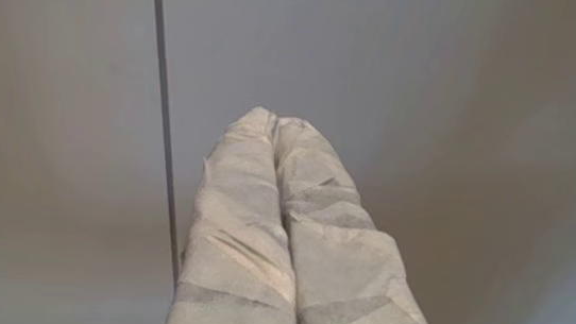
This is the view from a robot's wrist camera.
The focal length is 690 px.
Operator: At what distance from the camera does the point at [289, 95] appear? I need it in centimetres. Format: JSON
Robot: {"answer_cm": 46.1}
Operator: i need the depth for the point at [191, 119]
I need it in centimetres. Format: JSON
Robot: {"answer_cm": 46.1}
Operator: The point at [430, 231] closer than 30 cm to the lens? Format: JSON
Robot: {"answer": false}
